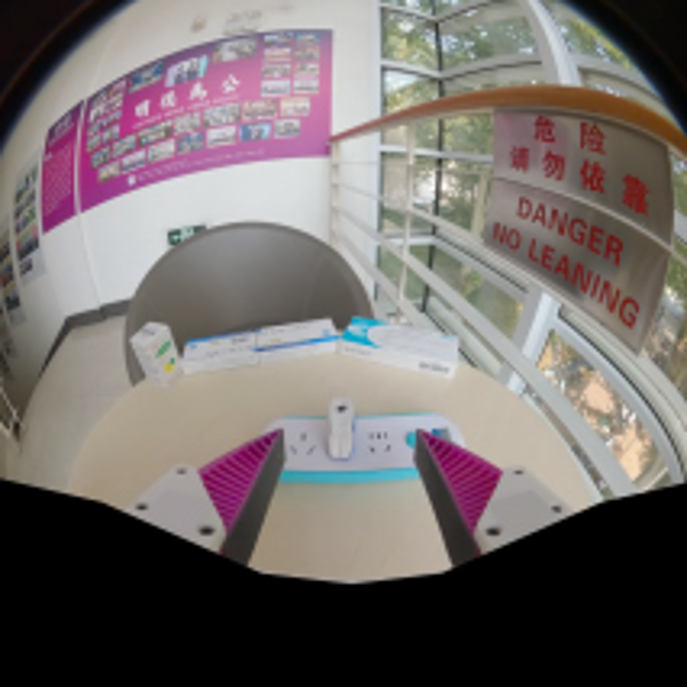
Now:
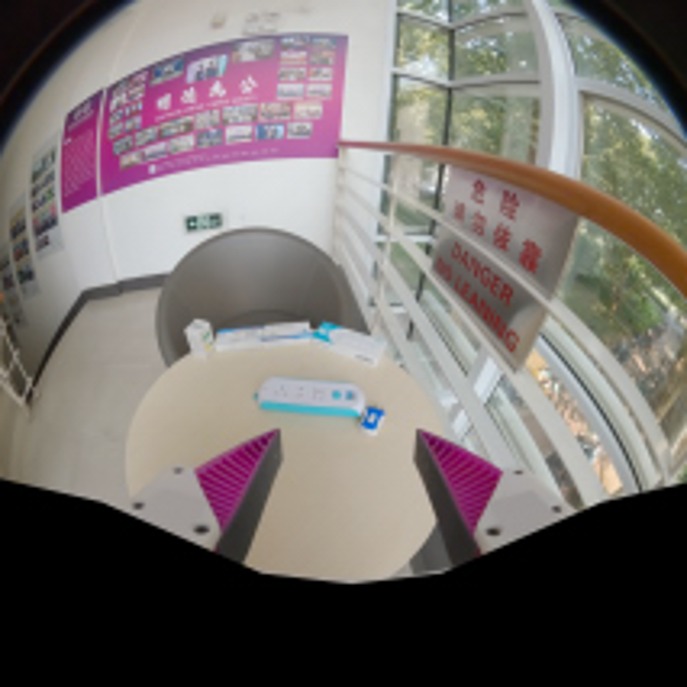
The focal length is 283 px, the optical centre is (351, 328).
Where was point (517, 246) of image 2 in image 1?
[616, 185]
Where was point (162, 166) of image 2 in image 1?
[142, 176]
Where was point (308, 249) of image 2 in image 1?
[309, 243]
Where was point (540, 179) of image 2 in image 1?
[620, 106]
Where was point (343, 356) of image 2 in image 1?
[396, 366]
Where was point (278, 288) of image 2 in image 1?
[275, 294]
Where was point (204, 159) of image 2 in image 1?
[185, 166]
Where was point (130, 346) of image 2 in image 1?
[113, 376]
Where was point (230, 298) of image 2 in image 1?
[216, 309]
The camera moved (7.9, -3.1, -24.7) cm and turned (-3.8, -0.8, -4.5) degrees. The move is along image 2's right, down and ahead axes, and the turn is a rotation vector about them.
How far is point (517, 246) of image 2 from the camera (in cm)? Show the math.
In image 1: (616, 185)
Lens distortion: too large to triangulate
Estimated depth ~ 42.6 cm
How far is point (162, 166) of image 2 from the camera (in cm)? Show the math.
In image 1: (142, 176)
Lens distortion: too large to triangulate
Estimated depth ~ 158.4 cm
